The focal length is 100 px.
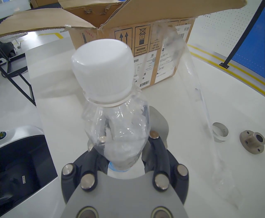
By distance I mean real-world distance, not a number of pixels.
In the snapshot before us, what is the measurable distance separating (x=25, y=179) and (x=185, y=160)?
69.6 centimetres

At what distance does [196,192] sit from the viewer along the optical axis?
0.155 meters

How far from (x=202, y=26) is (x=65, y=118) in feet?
6.938

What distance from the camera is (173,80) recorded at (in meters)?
0.321

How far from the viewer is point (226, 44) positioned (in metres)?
1.236

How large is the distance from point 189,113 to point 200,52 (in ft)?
6.383

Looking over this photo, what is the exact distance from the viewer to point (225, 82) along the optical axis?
314mm

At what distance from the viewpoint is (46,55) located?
0.423m

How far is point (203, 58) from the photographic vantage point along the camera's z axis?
1.549 metres

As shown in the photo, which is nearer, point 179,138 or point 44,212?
point 179,138

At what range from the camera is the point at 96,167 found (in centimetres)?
6.5

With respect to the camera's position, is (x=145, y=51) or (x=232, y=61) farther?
(x=232, y=61)

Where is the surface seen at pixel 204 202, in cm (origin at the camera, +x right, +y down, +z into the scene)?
(12.5, 15.2, 14.6)

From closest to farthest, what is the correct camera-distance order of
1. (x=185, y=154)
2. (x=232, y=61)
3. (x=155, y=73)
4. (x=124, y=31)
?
1. (x=124, y=31)
2. (x=185, y=154)
3. (x=155, y=73)
4. (x=232, y=61)

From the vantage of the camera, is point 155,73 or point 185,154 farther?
point 155,73

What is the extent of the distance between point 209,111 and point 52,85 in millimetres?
466

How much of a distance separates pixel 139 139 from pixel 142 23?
172 millimetres

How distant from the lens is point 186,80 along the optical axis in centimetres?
31.4

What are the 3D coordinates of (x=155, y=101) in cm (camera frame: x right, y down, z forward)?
(7.5, -1.8, 26.8)

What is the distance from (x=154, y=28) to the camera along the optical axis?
0.161m

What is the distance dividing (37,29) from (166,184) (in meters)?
0.181

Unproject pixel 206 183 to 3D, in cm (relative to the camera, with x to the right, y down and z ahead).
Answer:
(13.9, 13.0, 16.1)

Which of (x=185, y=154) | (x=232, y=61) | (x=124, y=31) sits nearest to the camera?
(x=124, y=31)
